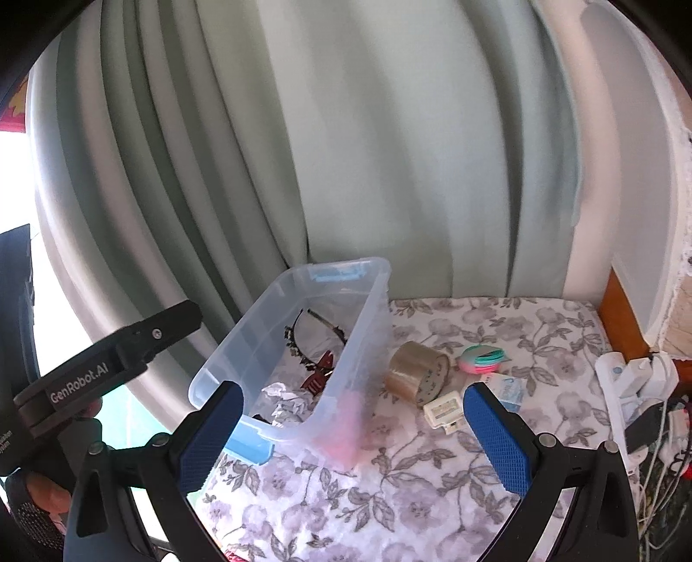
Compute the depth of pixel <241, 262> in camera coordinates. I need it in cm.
Close to 50.9 cm.
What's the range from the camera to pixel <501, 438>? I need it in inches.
2.8 in.
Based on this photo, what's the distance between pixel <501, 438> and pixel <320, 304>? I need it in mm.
About 455 mm, straight-line.
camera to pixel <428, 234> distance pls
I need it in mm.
Around 436 mm.
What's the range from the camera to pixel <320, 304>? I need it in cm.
It's 51.1 cm away.
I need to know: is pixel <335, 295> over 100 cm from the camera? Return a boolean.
False
